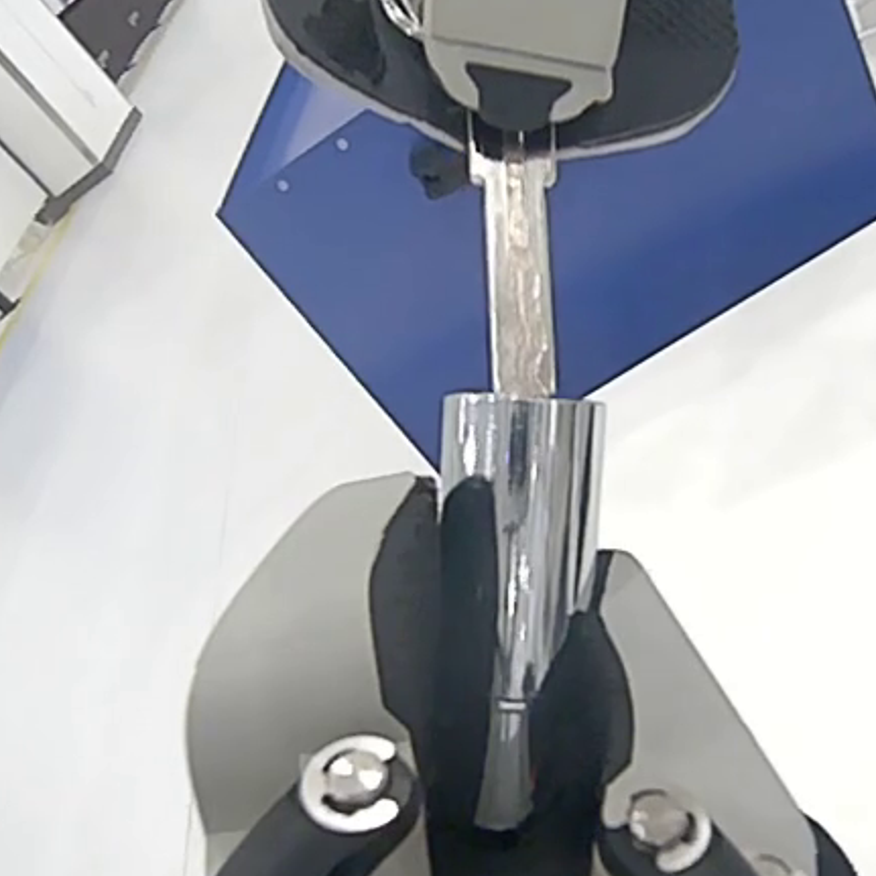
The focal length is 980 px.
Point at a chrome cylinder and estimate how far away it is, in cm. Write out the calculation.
Pixel: (535, 452)
Endpoints: (503, 828), (524, 398)
Span in pixels = √((524 − 503)² + (828 − 398)²) = 431 px
Real span ≈ 4.9 cm
Distance = focal length × real span / span in pixels = 980 × 4.9 / 431 = 11.1 cm
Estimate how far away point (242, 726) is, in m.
0.096
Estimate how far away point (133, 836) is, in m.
1.679
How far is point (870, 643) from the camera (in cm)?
42.6
